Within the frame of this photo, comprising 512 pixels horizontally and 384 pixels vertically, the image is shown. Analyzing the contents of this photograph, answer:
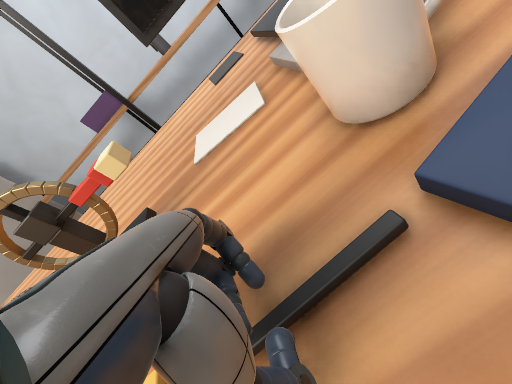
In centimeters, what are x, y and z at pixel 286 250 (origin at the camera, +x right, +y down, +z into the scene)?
(2.3, 4.5, 18.8)

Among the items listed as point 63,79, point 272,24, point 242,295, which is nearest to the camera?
point 242,295

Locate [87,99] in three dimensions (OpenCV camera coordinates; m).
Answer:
(-1.413, -0.776, 2.066)

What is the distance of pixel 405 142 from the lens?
172mm

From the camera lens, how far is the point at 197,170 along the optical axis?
0.390 metres

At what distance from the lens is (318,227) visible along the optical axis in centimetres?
18.1

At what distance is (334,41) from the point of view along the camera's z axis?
0.155 meters

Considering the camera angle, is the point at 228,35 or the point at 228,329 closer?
the point at 228,329

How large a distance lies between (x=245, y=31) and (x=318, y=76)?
2373 mm

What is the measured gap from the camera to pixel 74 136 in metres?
2.177

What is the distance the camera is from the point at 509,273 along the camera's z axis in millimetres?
104

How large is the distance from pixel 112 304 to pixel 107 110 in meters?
2.047

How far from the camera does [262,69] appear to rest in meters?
0.448

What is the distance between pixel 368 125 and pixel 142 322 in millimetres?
206

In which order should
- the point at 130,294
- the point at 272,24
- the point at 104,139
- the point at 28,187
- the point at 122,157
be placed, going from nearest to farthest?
the point at 130,294
the point at 122,157
the point at 28,187
the point at 272,24
the point at 104,139

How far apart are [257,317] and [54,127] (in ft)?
8.718

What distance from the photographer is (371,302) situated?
13.2 cm

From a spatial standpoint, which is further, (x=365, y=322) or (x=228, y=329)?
(x=365, y=322)

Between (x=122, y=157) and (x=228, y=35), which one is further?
(x=228, y=35)

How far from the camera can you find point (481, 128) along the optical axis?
0.413ft

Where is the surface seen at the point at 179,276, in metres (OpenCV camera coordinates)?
(-0.026, 0.028, 0.082)

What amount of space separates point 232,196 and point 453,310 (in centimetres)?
21.1

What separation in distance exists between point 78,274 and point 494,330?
0.149m
